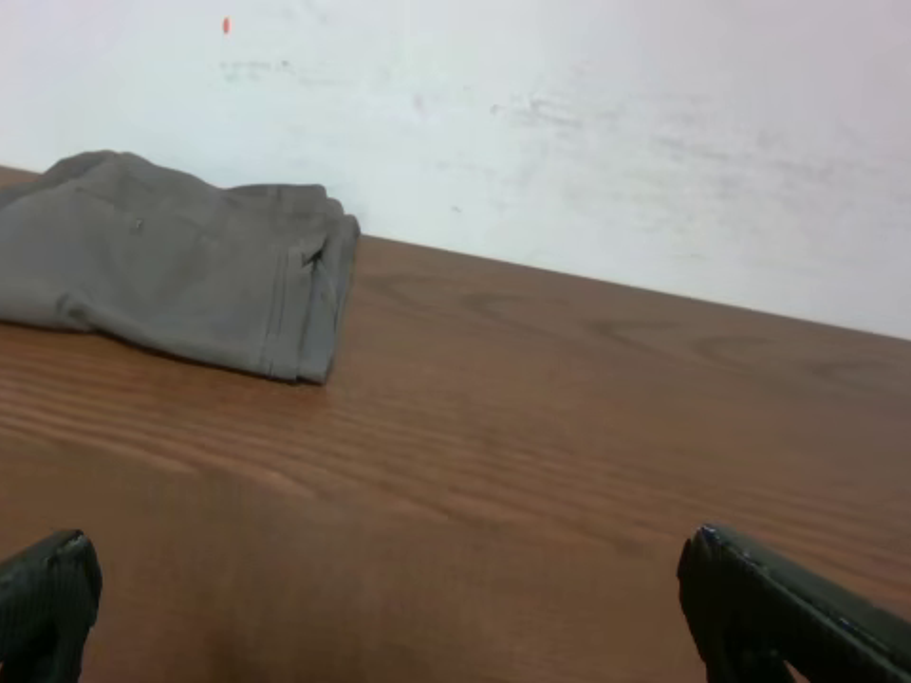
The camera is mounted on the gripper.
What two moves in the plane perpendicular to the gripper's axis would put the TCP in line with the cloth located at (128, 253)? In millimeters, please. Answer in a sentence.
The sideways and vertical offset from the gripper's axis to the cloth located at (128, 253) is 184 mm to the left and 60 mm down.

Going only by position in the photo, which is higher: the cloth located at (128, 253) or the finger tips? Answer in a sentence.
The cloth located at (128, 253) is higher in the photo.

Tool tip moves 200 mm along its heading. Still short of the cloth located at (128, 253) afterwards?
yes

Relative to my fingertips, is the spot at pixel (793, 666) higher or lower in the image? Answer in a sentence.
The spot at pixel (793, 666) is lower in the image.

